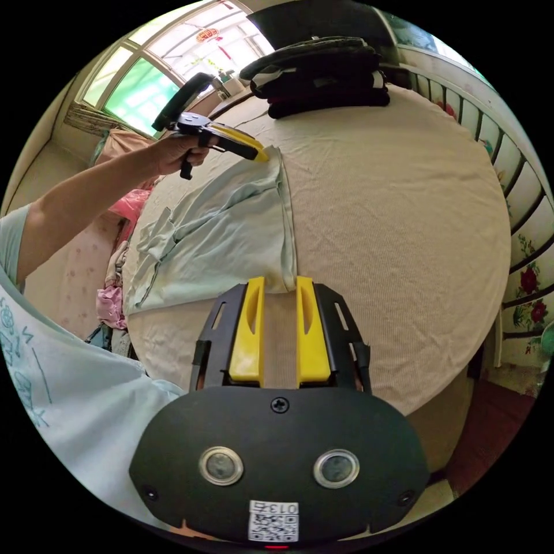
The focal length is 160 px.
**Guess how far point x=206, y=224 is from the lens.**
about 260 mm

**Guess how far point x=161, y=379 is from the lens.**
about 243 mm

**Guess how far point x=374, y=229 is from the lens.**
about 150 mm

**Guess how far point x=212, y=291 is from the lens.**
about 217 mm

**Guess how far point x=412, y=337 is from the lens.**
about 112 mm

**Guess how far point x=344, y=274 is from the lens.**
about 154 mm

